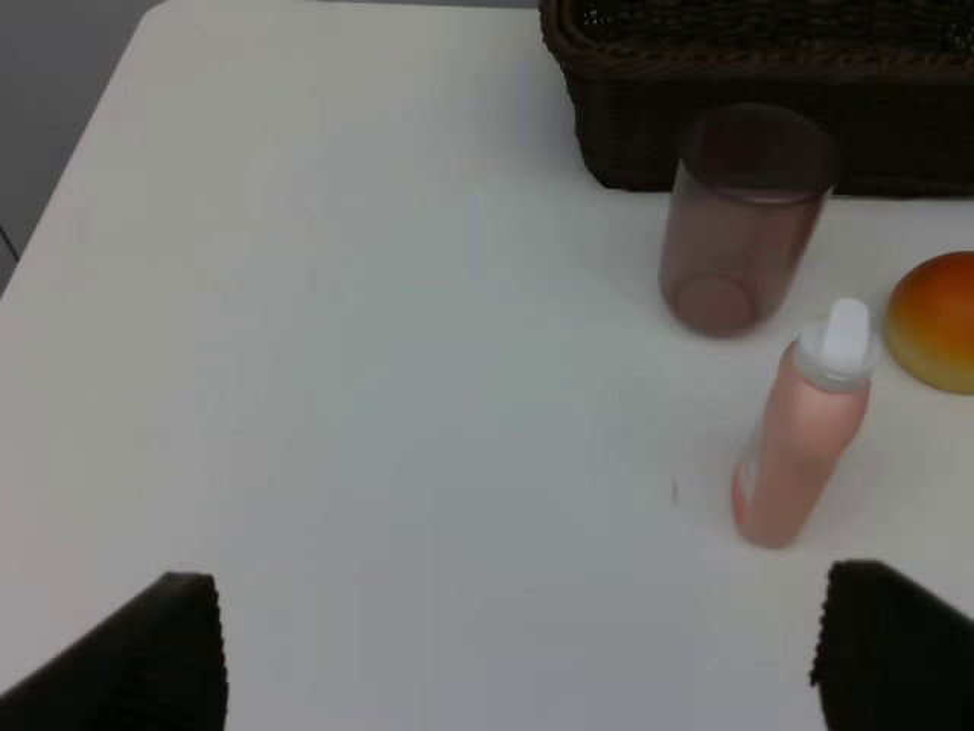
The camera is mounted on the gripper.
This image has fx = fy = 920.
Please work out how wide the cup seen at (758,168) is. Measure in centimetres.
About 6.4 centimetres.
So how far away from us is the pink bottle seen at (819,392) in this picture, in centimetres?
About 33.1 centimetres.
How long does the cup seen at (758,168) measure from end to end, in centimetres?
About 11.1 centimetres.
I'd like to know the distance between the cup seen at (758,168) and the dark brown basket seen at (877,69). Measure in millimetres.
About 96 millimetres.
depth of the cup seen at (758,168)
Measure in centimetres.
About 40.1 centimetres.
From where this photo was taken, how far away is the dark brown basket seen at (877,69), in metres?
About 0.441 metres.
